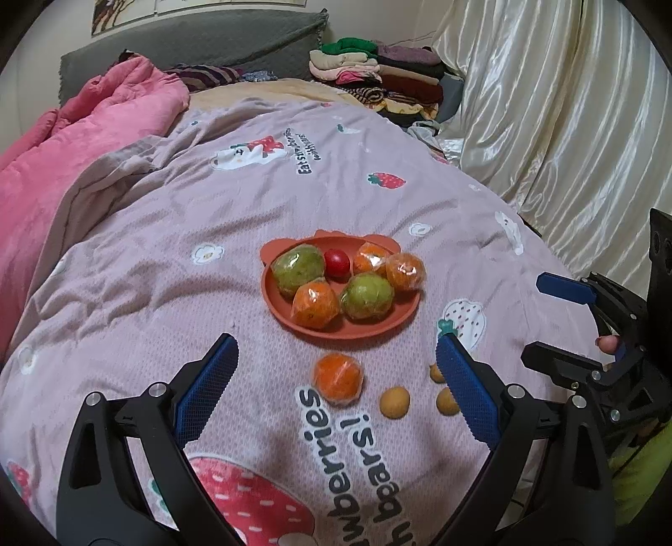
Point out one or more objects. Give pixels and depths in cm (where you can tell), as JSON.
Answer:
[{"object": "small red tomato", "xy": [337, 263], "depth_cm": 26.9}, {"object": "pink strawberry-print bedspread", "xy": [126, 273], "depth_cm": 19.4}, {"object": "shiny cream curtain", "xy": [567, 105]}, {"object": "terracotta plate", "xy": [282, 308], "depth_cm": 22.8}]

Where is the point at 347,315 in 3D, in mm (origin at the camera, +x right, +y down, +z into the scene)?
(11, 45, 248)

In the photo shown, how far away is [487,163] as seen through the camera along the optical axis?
47.37 inches

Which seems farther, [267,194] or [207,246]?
[267,194]

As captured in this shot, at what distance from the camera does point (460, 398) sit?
0.083 metres

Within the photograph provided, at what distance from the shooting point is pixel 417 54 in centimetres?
131.2

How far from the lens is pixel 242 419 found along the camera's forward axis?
157 millimetres

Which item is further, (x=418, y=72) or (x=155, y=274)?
(x=418, y=72)

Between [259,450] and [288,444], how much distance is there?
2.2 cm

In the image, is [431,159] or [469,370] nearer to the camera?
[469,370]

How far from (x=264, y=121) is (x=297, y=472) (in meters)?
0.714

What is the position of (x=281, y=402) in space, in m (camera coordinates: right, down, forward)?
(-0.042, 0.101, 0.175)

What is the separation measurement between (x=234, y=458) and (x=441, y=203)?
426 mm

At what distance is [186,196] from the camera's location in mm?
308

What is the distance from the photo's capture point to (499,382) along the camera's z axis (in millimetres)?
72

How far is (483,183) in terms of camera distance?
1.302 m

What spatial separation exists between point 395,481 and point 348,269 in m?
0.209

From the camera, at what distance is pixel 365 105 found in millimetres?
1364
